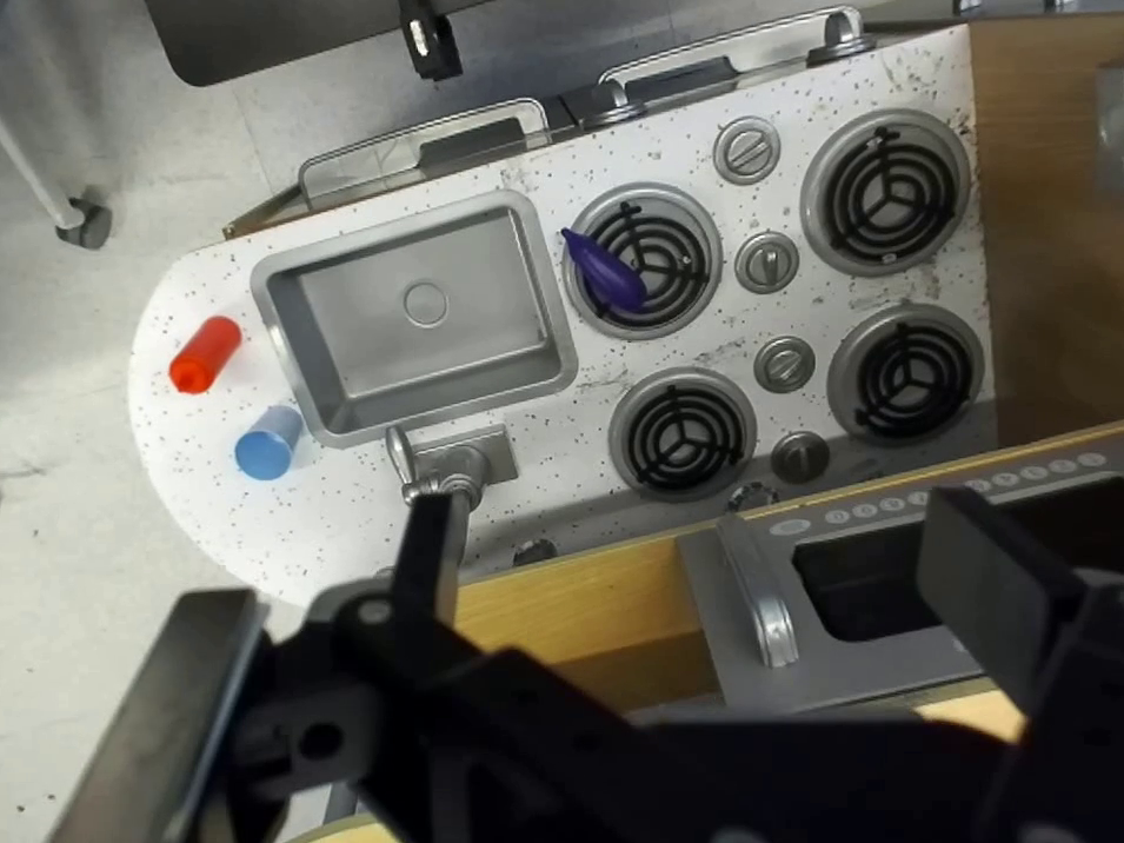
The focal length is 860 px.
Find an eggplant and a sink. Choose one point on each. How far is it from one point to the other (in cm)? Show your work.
Eggplant: at (606, 274), depth ≈ 71.4 cm
Sink: at (499, 330), depth ≈ 80.4 cm
Difference in the image plane ≈ 10.0 cm
Depth difference = 80.4 - 71.4 = 9.0 cm
Total distance = √(difference in the image plane² + depth difference²) = √(10.0² + 9.0²) = 13.5 cm
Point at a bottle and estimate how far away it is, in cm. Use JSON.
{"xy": [205, 353], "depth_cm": 67.8}
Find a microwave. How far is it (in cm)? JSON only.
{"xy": [851, 590], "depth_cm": 52.1}
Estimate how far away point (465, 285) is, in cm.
78.8
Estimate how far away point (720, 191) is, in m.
0.712
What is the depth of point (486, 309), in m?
0.797
